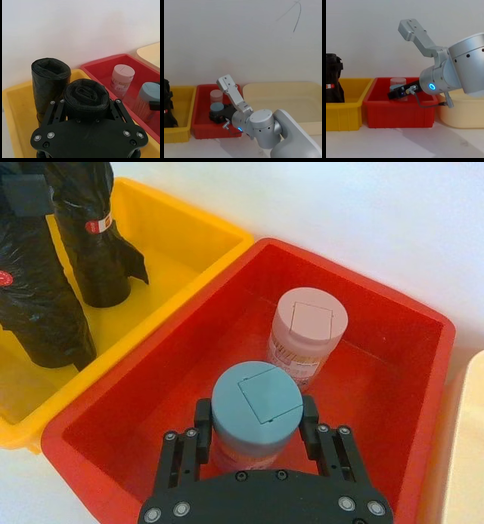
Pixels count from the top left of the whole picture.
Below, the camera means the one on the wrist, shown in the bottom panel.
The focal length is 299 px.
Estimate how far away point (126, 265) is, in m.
0.28
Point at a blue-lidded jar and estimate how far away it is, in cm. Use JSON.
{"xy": [256, 403], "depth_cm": 14.8}
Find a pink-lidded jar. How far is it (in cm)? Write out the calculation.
Pixel: (305, 332)
Edges: (274, 313), (331, 352)
Apparent size = sqrt((331 - 274)^2 + (352 - 313)^2) = 69 px
Actual size ≈ 4.8 cm
Depth = focal length * actual size / apparent size = 299 * 4.8 / 69 = 20.8 cm
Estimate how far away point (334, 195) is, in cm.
23.8
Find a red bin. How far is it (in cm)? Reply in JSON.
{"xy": [393, 336], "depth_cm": 26.0}
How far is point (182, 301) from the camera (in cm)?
21.6
